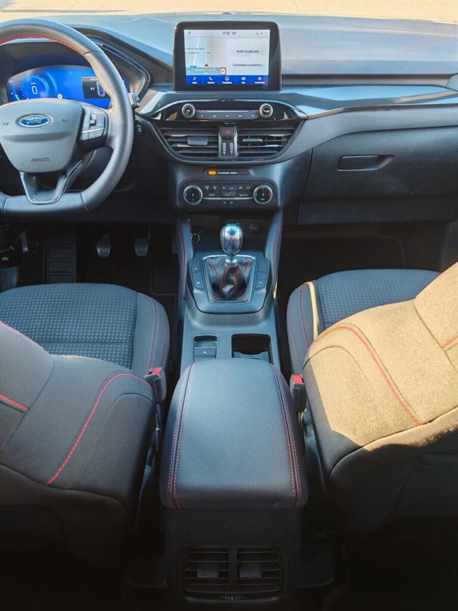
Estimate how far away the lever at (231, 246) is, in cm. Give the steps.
Edges: (231, 223), (231, 265)
True size ≈ 9.1 cm
Apparent size = 265 - 223 = 42 px
Focal length ≈ 480 px
Distance from the camera = focal length * true size / apparent size = 480 * 9.1 / 42 = 104.0 cm
